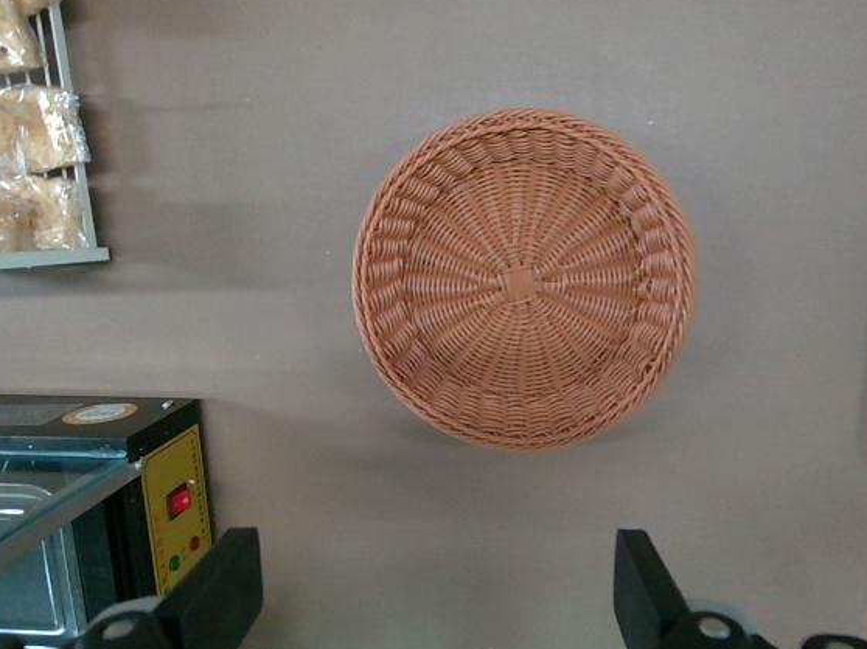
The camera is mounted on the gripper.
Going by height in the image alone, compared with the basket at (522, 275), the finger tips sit lower.
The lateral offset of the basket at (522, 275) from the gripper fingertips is 4.7 cm right.
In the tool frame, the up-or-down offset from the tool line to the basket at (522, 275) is 5.0 cm up.
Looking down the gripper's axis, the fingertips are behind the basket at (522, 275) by 40.4 cm.
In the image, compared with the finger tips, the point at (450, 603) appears lower.
